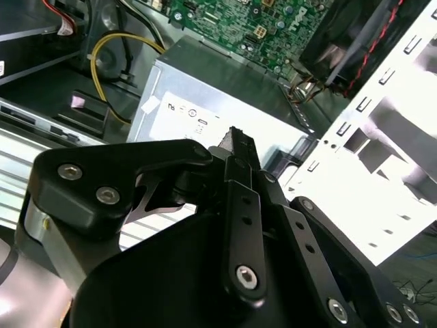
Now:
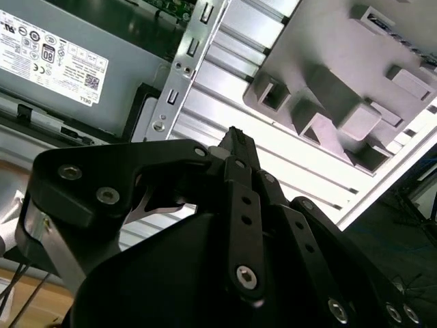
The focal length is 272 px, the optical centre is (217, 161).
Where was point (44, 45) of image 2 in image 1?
[198, 120]
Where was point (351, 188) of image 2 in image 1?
[404, 216]
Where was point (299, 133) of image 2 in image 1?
[371, 172]
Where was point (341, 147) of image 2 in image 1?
[402, 180]
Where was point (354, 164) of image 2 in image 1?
[419, 198]
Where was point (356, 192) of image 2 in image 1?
[409, 218]
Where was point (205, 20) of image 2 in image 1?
[360, 109]
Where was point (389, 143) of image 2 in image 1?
out of view
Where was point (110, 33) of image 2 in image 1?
[262, 111]
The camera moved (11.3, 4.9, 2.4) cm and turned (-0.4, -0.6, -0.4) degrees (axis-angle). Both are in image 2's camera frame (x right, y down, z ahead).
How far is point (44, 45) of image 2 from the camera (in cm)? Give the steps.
Match in image 1: (198, 120)
Lens distortion: small
With the camera's turn undone = (198, 120) rotated by (0.4, 0.6, 0.4) degrees = (201, 118)
Disparity in x = 201 - 44 = 157 px
Pixels from centre = 201 - 217 = -16 px
Depth = (focal length · move right - pixels from centre · move ahead) / disparity = (272 · 11.3 - (-16) · 2.4) / 157 = (3073.6 - (-38.4)) / 157 = 3112 / 157 = 19.8 cm
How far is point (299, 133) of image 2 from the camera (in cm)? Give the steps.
Match in image 1: (371, 172)
Lens distortion: small
With the camera's turn undone = (371, 172) rotated by (0.4, 0.6, 0.4) degrees = (375, 171)
Disparity in x = 375 - 299 = 76 px
Pixels from centre = 375 - 217 = 158 px
Depth = (focal length · move right - pixels from centre · move ahead) / disparity = (272 · 11.3 - 158 · 2.4) / 76 = (3073.6 - 379.2) / 76 = 2694.4 / 76 = 35.5 cm
